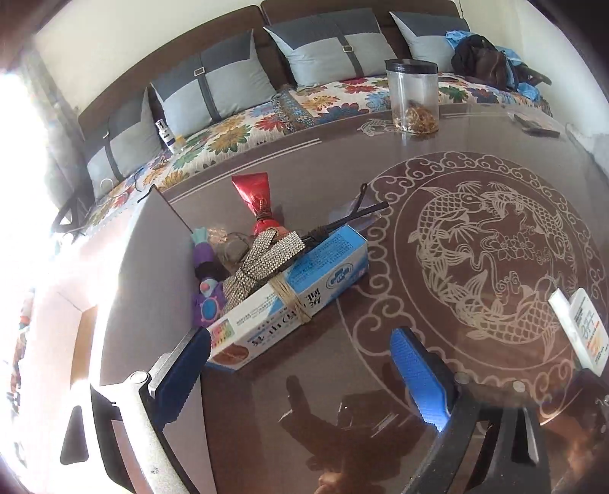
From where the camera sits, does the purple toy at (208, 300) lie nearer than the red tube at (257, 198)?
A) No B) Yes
B
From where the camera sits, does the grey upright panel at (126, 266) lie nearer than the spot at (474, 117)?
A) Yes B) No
A
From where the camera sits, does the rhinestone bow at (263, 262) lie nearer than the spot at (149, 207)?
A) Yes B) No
A
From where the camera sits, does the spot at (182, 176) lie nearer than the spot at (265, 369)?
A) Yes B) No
B
